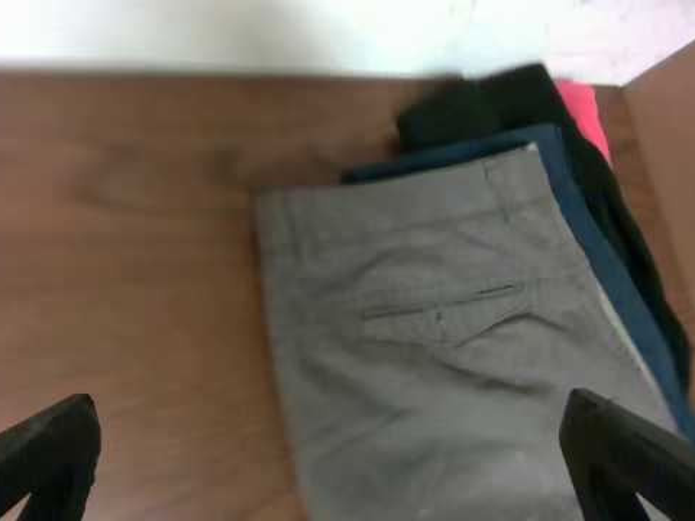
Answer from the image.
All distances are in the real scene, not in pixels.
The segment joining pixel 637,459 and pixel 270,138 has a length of 12.7 inches.
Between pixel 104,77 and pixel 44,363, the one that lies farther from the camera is pixel 104,77.
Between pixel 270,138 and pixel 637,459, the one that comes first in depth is pixel 637,459.
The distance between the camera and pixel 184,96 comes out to 13.2 inches.
